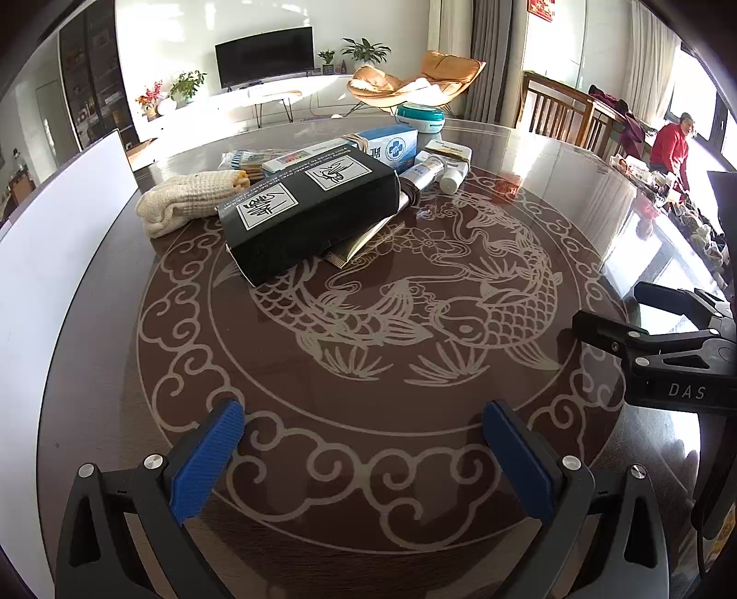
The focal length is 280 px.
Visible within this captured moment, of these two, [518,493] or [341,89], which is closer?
[518,493]

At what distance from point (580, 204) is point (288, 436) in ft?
1.21

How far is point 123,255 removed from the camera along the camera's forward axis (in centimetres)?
18.5

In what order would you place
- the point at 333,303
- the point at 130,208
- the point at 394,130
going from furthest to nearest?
the point at 130,208, the point at 394,130, the point at 333,303

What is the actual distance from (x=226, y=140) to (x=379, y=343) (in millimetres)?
431

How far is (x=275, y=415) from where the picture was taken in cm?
11.3

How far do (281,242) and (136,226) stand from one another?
210 mm

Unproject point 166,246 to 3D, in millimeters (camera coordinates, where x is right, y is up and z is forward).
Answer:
(-158, 60, 186)

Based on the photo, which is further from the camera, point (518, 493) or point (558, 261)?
point (558, 261)

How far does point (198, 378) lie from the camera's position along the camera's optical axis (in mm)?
122

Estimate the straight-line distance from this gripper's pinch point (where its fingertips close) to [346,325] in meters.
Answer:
0.03

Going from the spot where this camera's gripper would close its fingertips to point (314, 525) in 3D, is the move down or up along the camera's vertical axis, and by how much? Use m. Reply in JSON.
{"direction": "down", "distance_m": 0.043}

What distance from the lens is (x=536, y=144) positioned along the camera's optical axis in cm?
37.3

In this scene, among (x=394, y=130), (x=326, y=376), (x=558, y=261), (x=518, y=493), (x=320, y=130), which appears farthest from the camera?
(x=320, y=130)

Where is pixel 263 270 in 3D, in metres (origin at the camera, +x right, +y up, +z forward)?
(-0.054, 0.027, 0.149)

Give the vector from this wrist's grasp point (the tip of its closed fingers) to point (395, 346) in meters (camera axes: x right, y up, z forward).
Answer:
(0.016, 0.022, 0.003)

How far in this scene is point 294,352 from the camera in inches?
5.18

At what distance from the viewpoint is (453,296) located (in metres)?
0.15

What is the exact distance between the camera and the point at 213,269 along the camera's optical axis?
16.6 cm

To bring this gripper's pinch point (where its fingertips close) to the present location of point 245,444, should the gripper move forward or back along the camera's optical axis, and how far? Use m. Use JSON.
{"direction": "back", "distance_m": 0.026}

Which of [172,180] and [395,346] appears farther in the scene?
[172,180]

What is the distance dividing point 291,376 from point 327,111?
106.76 inches

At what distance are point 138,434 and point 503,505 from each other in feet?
0.56

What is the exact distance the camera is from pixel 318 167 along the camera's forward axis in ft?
0.51

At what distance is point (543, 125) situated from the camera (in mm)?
1454

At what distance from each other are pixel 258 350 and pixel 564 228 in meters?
0.27

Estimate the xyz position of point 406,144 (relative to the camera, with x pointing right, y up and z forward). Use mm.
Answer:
(40, 156, 216)
